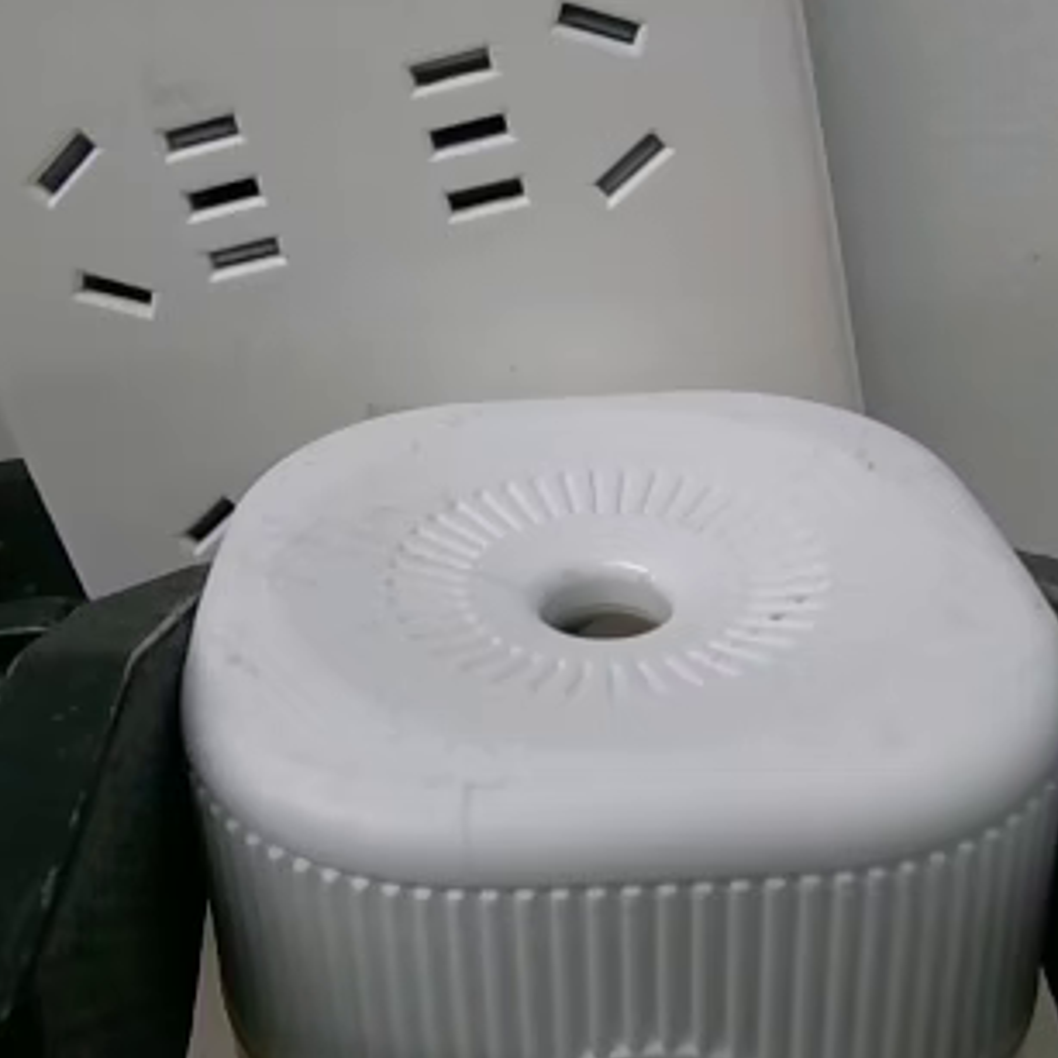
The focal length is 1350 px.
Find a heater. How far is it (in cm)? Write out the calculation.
Location: (628, 732)
Edges: (208, 839), (1056, 839)
Size in the image = 1056 - 208 = 848 px
True size: about 4.7 cm
Depth = focal length * true size / size in the image = 1350 * 4.7 / 848 = 7.5 cm
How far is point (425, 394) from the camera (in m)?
0.118
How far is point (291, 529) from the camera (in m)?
0.095
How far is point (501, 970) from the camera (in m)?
0.069
